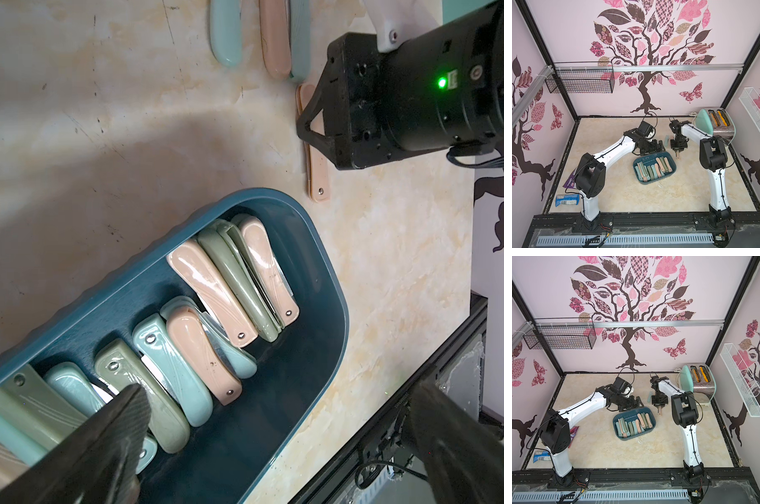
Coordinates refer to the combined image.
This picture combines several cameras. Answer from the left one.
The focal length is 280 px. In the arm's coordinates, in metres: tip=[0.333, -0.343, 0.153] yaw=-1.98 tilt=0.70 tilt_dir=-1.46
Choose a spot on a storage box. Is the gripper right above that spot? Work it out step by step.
Storage box: at (310, 362)
Where the gripper would land: (169, 302)
Offset right in the image ~ 0.106 m
Offset up in the image ~ -0.064 m
Image right, in the arm's axes = (cos(yaw), sin(yaw)) = (cos(-1.98), sin(-1.98)) = (-0.398, -0.917)
Image up, in the arm's axes = (-sin(yaw), cos(yaw)) = (0.917, -0.398)
Move = offset right * image right + offset up * image up = 0.106 * (-0.398, -0.917) + (-0.064) * (0.917, -0.398) = (-0.101, -0.072) m
New position = tip + move = (0.333, -0.343) + (-0.101, -0.072) = (0.232, -0.415) m
Distance to move = sqrt((-0.101)**2 + (-0.072)**2) = 0.124 m
Lined up (within 0.02 m)? 0.124 >= 0.02, so no
